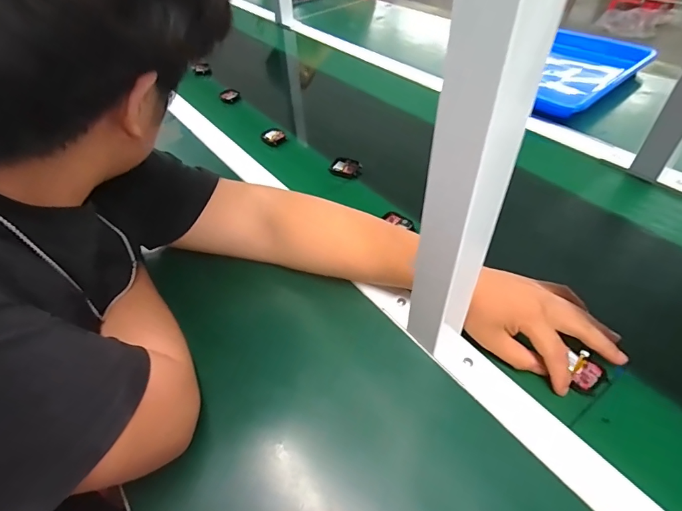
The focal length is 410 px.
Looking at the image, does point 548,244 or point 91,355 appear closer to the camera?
point 91,355

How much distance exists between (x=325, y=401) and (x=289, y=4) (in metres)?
1.008

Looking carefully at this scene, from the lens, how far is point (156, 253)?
543 millimetres

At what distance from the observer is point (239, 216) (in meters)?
0.474

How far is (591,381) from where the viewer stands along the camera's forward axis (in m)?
0.395

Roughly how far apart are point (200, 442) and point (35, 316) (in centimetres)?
46.2

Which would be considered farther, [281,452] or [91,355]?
[281,452]

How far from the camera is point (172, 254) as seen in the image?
555mm

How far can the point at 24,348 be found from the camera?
0.774ft

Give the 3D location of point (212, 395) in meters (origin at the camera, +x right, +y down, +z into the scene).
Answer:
(-0.205, 0.223, 0.638)

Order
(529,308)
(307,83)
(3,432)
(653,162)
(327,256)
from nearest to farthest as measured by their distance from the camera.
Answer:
1. (3,432)
2. (529,308)
3. (327,256)
4. (653,162)
5. (307,83)

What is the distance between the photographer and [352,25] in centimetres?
127.4

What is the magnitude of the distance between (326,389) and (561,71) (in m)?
0.746

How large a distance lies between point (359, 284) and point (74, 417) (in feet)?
1.009

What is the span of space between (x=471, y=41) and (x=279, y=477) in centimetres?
64.3

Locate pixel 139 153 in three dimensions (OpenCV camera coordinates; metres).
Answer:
(-0.185, -0.093, 0.365)

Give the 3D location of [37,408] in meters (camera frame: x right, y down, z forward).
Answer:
(-0.185, 0.094, 0.239)

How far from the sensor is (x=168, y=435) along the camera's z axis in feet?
1.076

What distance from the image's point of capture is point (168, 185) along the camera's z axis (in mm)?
452

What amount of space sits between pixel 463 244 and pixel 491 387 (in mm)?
173

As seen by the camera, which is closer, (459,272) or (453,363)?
(459,272)

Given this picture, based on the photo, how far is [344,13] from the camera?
49.36 inches

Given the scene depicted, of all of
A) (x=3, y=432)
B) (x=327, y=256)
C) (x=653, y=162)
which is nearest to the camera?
(x=3, y=432)
